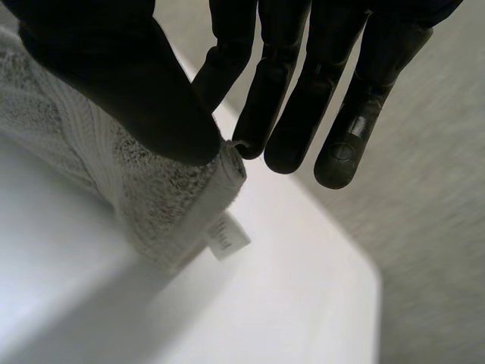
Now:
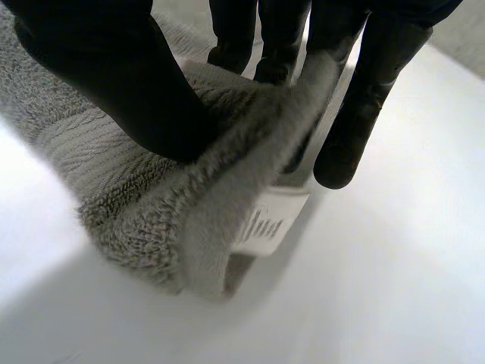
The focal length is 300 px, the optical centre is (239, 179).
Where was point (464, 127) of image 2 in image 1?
[290, 269]
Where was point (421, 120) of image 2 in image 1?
[254, 266]
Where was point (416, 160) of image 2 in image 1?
[231, 309]
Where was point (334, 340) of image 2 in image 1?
out of view
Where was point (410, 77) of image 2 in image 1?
[265, 220]
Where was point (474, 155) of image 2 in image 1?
[285, 299]
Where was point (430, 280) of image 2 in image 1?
out of view
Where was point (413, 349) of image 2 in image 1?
out of view
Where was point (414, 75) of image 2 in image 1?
[270, 217]
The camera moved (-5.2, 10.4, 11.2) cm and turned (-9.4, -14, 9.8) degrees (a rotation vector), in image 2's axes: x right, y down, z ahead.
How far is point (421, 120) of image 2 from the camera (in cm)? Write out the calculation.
Match in image 1: (254, 266)
Lens distortion: small
Without the rotation = (254, 266) rotated by (9.4, 14, -9.8) degrees = (339, 207)
Disparity in y = 207 - 120 = 87 px
Pixels from centre = 207 - 179 = 28 px
Depth = (focal length * move down - pixels from centre * move ahead) / disparity = (300 * 10.4 - 28 * 11.2) / 87 = (3120 - 313.6) / 87 = 2806.4 / 87 = 32.3 cm
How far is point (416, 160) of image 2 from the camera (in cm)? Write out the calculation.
Match in image 1: (231, 309)
Lens distortion: small
Without the rotation = (231, 309) rotated by (9.4, 14, -9.8) degrees = (321, 250)
Disparity in x = 321 - 416 = -95 px
Pixels from centre = 321 - 239 = 82 px
Depth = (focal length * move right - pixels from centre * move ahead) / disparity = (300 * (-5.2) - 82 * 11.2) / (-95) = (-1560 - 918.4) / (-95) = -2478.4 / (-95) = 26.1 cm
